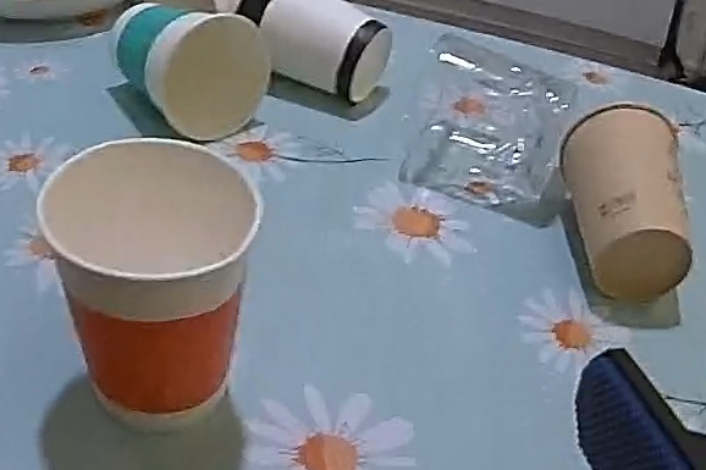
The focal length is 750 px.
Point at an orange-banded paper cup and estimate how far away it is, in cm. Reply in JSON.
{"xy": [145, 222], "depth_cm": 26.9}
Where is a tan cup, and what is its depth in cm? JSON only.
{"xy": [621, 156], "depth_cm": 34.5}
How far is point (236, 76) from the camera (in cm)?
43.7
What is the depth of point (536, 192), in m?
0.405
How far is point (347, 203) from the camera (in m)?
0.399
